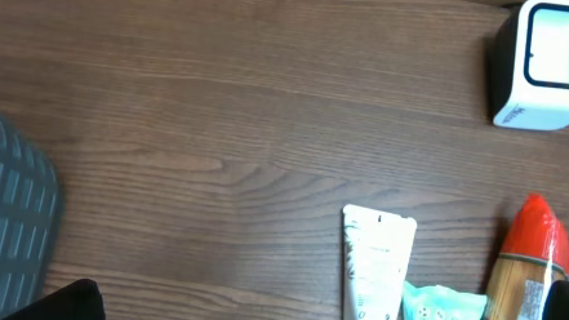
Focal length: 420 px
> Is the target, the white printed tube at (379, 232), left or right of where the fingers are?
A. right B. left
A. right
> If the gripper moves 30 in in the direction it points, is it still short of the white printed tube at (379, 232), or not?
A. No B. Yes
A. No
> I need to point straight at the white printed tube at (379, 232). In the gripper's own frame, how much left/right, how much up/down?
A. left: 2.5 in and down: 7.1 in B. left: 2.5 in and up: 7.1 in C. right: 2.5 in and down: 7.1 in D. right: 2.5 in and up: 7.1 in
C. right: 2.5 in and down: 7.1 in
